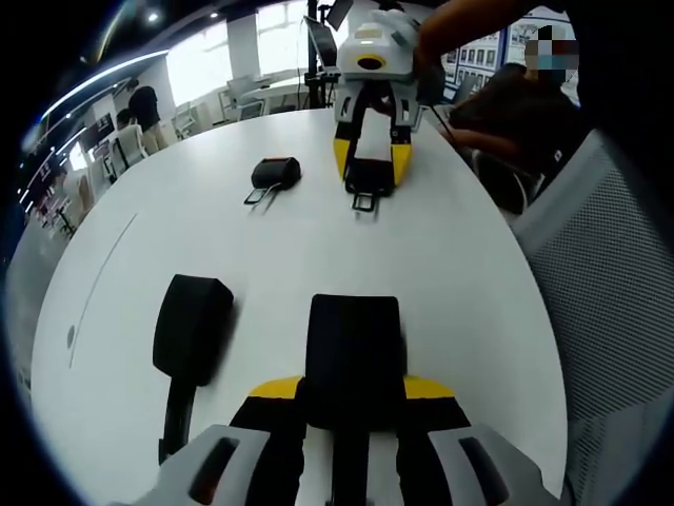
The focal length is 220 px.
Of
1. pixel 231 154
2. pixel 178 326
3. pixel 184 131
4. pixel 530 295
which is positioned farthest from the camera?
pixel 184 131

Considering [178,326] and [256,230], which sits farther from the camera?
[256,230]

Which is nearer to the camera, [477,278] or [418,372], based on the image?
[418,372]

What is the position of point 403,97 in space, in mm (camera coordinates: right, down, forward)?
(62, -190, 185)

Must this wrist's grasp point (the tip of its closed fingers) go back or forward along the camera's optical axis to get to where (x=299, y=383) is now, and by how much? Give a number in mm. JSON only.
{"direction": "back", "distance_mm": 21}

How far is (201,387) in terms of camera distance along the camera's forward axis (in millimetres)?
115

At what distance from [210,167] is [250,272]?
0.288 meters

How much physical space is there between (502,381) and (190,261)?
28.5 cm

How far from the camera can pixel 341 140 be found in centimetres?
22.3

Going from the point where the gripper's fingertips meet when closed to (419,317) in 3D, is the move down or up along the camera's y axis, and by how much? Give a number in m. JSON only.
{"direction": "up", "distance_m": 0.026}

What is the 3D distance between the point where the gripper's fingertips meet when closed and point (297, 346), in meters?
0.042

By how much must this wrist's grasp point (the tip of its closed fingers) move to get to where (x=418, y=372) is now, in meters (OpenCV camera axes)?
(0.041, 0.005, 0.008)

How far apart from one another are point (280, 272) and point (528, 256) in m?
0.259

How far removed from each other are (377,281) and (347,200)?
0.335ft

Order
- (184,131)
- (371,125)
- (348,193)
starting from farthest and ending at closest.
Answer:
1. (184,131)
2. (371,125)
3. (348,193)

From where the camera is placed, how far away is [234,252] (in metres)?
0.185

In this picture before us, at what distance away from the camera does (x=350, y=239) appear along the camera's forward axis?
0.190 metres

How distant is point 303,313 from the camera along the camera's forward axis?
0.150 m

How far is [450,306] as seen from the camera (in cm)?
14.9

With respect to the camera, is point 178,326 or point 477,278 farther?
point 477,278

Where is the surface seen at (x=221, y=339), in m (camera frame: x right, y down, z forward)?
(-0.091, 0.050, 0.137)

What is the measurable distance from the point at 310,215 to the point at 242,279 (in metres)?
0.089

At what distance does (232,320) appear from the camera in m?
0.146

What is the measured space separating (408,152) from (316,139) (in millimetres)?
202

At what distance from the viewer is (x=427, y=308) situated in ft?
0.491

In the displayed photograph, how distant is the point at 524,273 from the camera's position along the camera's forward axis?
6.43 inches

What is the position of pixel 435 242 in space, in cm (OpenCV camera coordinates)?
(7.8, -2.4, 18.6)
